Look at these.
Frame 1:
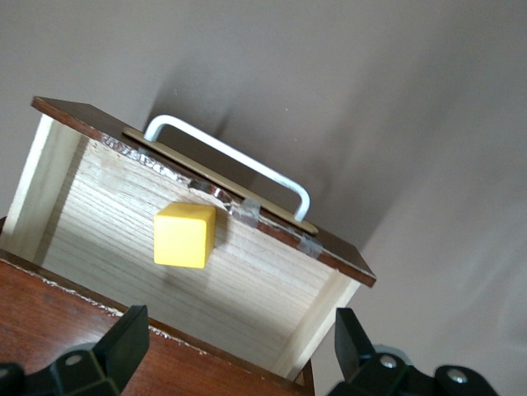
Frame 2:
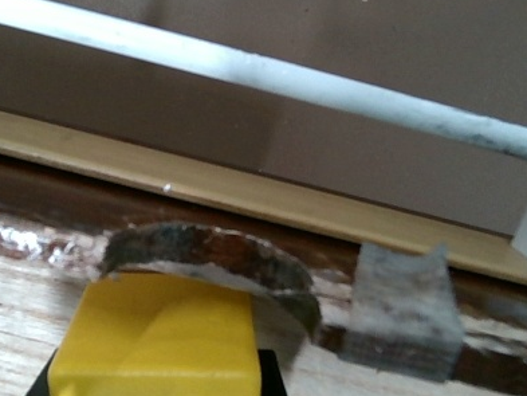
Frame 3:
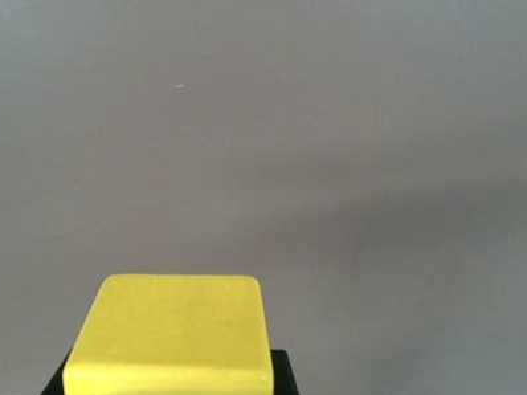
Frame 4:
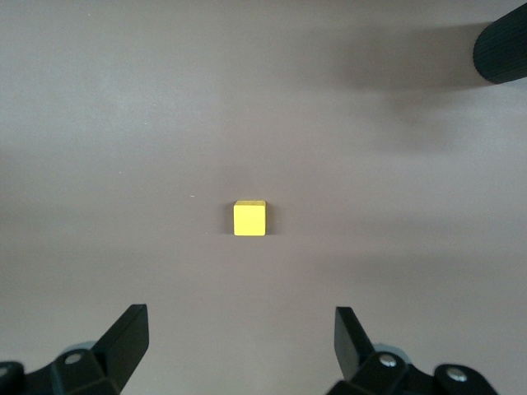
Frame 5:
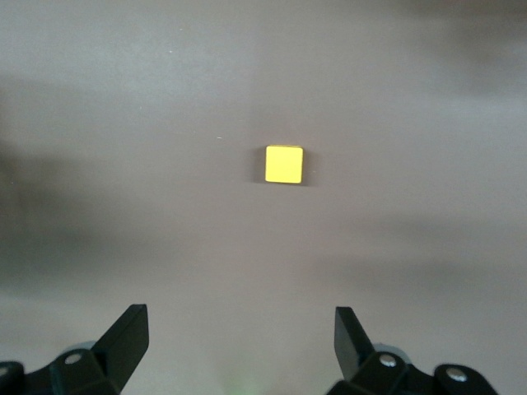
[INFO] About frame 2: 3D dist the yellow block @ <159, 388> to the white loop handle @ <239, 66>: 0.075 m.
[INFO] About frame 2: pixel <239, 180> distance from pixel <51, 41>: 0.171 m.
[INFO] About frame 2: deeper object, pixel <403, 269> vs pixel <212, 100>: Pixel <212, 100>.
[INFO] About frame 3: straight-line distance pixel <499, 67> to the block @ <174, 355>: 0.556 m.
